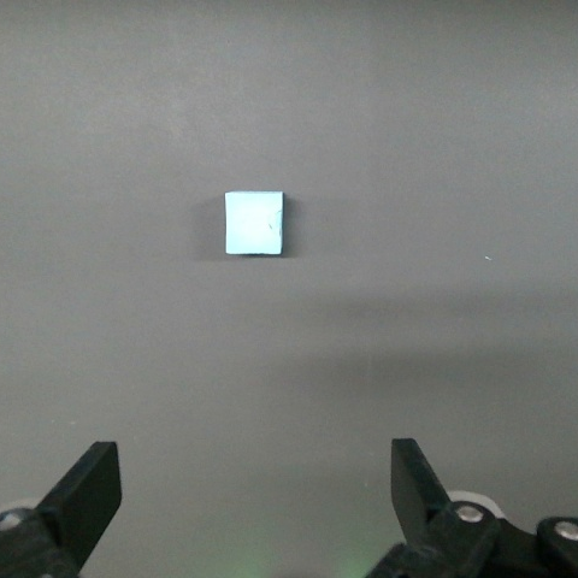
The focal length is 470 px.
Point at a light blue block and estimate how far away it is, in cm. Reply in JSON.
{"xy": [254, 211], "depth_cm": 47.4}
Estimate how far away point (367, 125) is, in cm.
50.7
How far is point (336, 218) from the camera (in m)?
0.530
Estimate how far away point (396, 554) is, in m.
0.086
